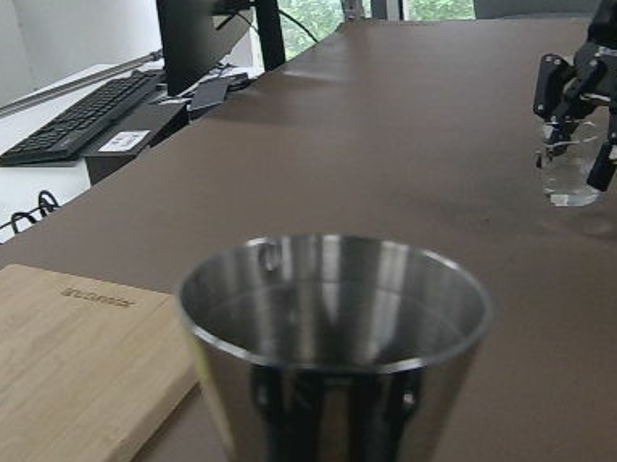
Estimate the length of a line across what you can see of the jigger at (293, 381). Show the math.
Real size ≈ 7.7 cm
Edges: (200, 381), (461, 381)
Size in pixels = 461 - 200 = 261 px
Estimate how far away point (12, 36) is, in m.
2.470
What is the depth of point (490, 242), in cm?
63.8
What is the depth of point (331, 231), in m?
0.691
